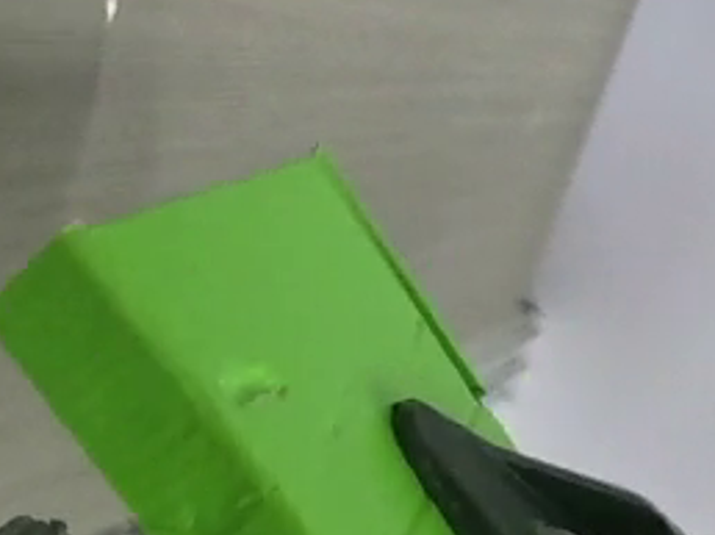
Along the camera's viewing axis, the paper box located at (236, 406) is 18.0 centimeters out.
In this photo, of the spot at (483, 120) and the spot at (680, 270), the one closer to the camera is the spot at (483, 120).
distance from the spot at (483, 120) to the paper box located at (236, 406) is roughly 41.2 centimeters
The camera is separated from the spot at (242, 403) by 18.2 centimeters.
The spot at (37, 347) and the spot at (392, 200) differ in depth, and the closer of them is the spot at (37, 347).
In this image, the depth of the spot at (472, 128) is roughly 56.1 centimeters.
